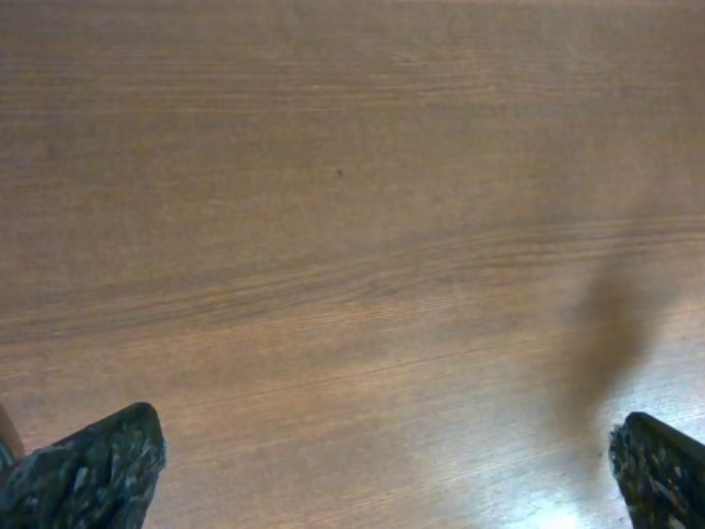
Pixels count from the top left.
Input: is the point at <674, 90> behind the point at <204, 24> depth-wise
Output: Yes.
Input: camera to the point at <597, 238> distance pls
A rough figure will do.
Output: 455 millimetres or so.
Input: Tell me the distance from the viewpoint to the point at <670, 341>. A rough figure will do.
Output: About 456 millimetres.
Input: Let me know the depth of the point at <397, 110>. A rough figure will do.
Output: 436 millimetres, roughly.
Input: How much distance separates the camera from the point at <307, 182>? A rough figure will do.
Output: About 414 millimetres from the camera.
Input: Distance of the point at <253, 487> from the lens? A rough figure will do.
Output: Approximately 376 millimetres.
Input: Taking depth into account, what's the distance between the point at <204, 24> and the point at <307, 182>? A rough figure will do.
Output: roughly 160 millimetres
